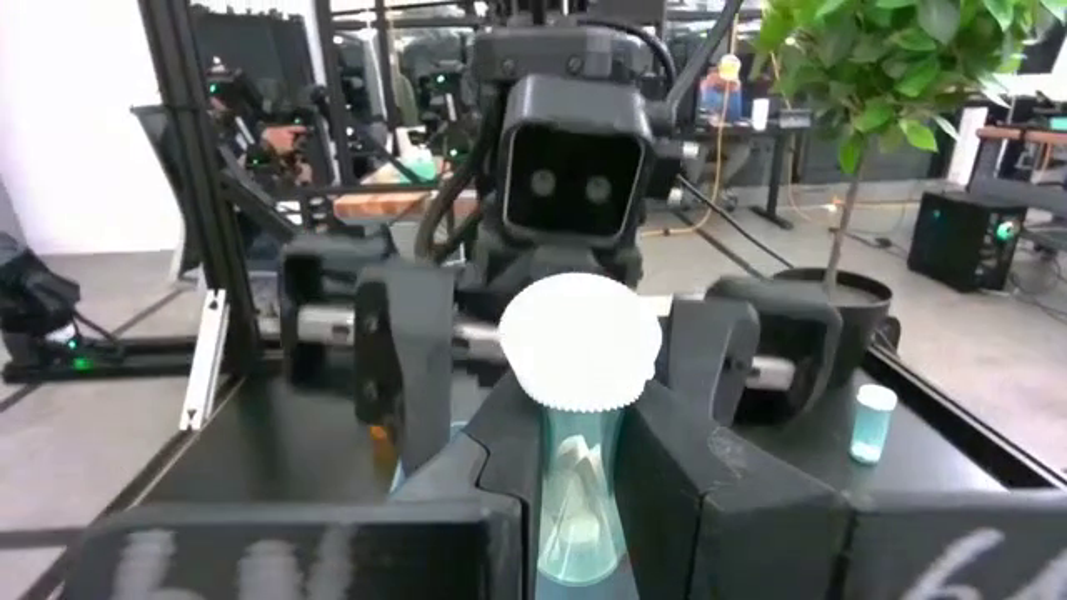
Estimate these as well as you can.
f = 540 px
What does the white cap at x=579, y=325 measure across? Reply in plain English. It measures about 2.4 cm.
